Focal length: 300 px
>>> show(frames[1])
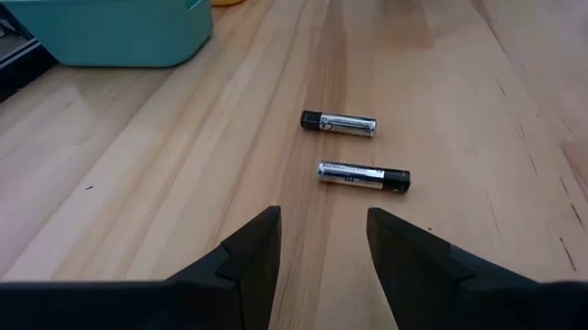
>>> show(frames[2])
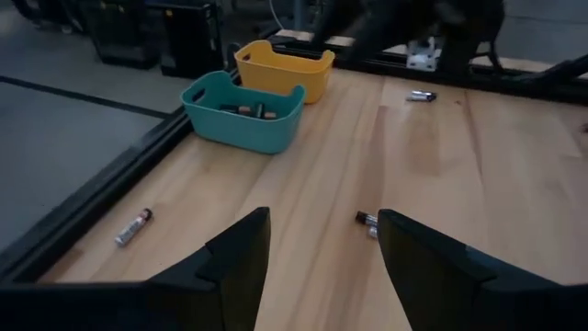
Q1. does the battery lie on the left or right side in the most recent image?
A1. left

